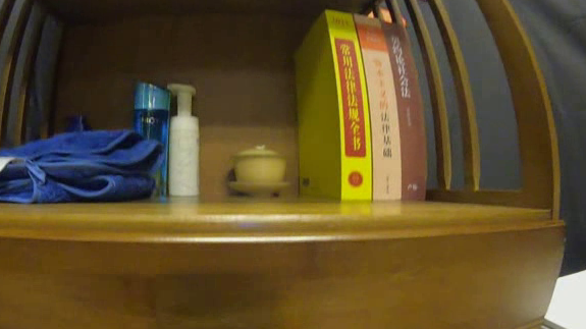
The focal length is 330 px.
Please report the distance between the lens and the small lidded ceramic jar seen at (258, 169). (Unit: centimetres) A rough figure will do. 46 centimetres
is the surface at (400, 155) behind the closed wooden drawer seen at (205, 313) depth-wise yes
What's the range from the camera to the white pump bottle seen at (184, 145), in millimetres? 473 millimetres
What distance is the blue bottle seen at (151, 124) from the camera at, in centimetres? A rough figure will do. 44 centimetres
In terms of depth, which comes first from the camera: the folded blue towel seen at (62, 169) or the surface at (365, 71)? the folded blue towel seen at (62, 169)
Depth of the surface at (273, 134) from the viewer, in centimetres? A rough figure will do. 55 centimetres
